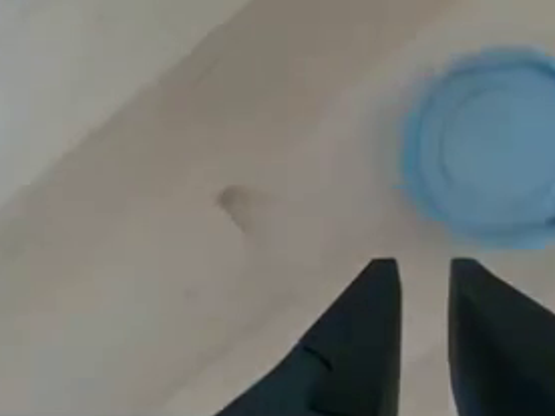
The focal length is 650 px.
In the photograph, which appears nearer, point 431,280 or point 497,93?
point 497,93

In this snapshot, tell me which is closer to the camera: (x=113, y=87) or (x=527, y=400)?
(x=527, y=400)

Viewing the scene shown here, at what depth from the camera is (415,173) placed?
0.228m

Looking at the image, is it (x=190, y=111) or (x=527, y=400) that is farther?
(x=190, y=111)

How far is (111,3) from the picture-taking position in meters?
0.243

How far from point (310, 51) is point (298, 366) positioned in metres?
0.183

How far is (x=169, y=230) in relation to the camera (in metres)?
0.246

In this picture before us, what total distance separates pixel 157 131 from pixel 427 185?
10.0 centimetres

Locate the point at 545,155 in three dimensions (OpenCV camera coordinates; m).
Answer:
(0.091, -0.018, 0.211)

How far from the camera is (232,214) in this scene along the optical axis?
0.800ft

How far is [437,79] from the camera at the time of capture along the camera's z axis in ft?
0.753

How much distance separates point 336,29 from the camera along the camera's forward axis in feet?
0.774

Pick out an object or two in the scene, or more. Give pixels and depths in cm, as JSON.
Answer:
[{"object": "teal can", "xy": [501, 149], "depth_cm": 21.3}]

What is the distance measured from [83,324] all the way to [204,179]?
7.0 cm

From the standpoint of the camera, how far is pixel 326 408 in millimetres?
61

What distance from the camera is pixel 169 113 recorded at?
0.244 m

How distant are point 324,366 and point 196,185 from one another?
17.9 cm

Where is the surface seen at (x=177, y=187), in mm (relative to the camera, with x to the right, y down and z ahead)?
(-36, -8, 245)
